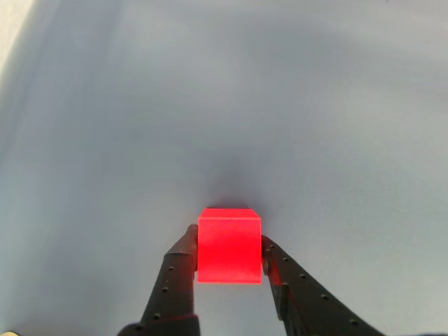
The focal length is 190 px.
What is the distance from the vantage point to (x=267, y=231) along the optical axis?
0.493 feet

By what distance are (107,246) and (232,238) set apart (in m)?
0.105

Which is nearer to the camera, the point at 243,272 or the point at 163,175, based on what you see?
the point at 243,272

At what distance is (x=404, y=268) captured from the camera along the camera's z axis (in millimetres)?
154

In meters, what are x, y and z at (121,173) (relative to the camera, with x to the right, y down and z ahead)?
(-0.080, 0.005, 0.145)

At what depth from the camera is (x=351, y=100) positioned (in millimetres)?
151

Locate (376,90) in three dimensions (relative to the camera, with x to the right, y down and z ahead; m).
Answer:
(0.123, -0.062, 0.152)

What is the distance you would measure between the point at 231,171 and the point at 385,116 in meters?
0.132

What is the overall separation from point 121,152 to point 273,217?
0.130m

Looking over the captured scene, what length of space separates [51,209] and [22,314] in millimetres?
89

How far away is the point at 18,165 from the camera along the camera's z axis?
0.461 ft

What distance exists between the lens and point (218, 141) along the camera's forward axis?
14.8 centimetres

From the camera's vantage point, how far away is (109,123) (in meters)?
0.145

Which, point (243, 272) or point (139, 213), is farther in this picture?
point (139, 213)

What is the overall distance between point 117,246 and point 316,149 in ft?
0.569

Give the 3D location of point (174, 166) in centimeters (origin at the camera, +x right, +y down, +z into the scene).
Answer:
(-3.9, -0.1, 14.7)

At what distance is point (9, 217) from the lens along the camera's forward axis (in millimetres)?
140

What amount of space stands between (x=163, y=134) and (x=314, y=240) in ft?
0.480

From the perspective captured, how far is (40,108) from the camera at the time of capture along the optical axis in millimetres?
142

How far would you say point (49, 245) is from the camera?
143mm
